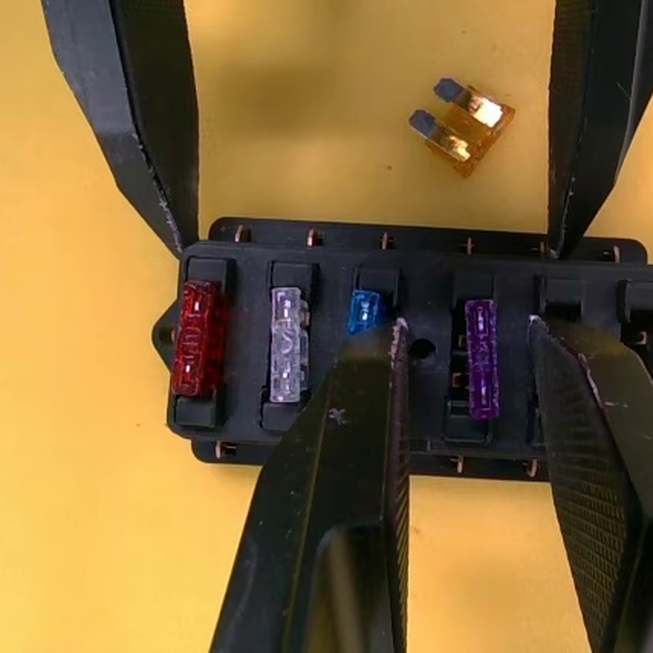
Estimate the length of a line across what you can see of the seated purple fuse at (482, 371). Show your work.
Actual span: about 2.0 cm
Endpoints: (480, 300), (484, 419)
Span in the image = sqrt((484 - 480)^2 + (419 - 300)^2) = 119 px
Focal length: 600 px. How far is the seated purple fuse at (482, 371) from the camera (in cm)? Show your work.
Distance = focal length * actual span / span in the image = 600 * 2.0 / 119 = 10.1 cm
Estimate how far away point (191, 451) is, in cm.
12.8
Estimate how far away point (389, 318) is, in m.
0.11
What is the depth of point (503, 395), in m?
0.10
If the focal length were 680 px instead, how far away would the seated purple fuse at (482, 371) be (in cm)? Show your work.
Distance = focal length * actual span / span in the image = 680 * 2.0 / 119 = 11.4 cm
